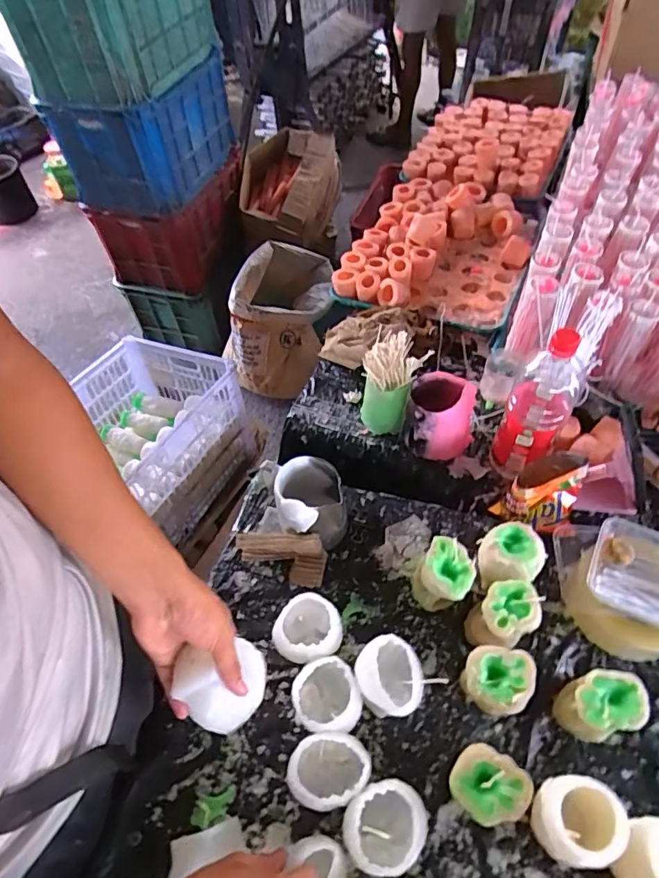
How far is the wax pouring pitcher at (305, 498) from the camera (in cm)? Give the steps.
Edge pixels: (325, 460), (325, 550)
True size ≈ 12.0 cm
Size in pixels = 550 - 460 = 90 px
Focal length ≈ 520 px
Distance from the camera = focal length × true size / size in pixels = 520 × 12.0 / 90 = 69.3 cm
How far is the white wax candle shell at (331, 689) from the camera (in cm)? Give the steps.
Edge pixels: (326, 656), (326, 732)
True size ≈ 8.3 cm
Size in pixels = 732 - 656 = 76 px
Distance from the camera = focal length × true size / size in pixels = 520 × 8.3 / 76 = 56.8 cm
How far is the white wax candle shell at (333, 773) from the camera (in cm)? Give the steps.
Edge pixels: (286, 772), (371, 772)
True size ≈ 8.6 cm
Size in pixels = 371 - 286 = 85 px
Distance from the camera = focal length × true size / size in pixels = 520 × 8.6 / 85 = 52.6 cm
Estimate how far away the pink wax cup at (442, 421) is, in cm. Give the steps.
Edge pixels: (442, 371), (442, 461)
True size ≈ 13.3 cm
Size in pixels = 461 - 371 = 90 px
Distance from the camera = focal length × true size / size in pixels = 520 × 13.3 / 90 = 76.8 cm
